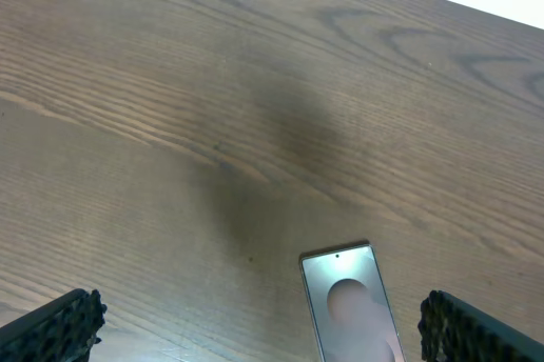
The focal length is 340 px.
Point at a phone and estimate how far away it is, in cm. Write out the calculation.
Position in the image: (356, 332)
Edge pixels: (314, 325), (389, 308)
Span in the image = sqrt((389 - 314)^2 + (325 - 308)^2) = 77 px
Real span: about 8.0 cm
Distance from the camera = focal length * real span / span in the image = 340 * 8.0 / 77 = 35.3 cm
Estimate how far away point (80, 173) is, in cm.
36.2
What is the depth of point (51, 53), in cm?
40.6
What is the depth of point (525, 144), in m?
0.429
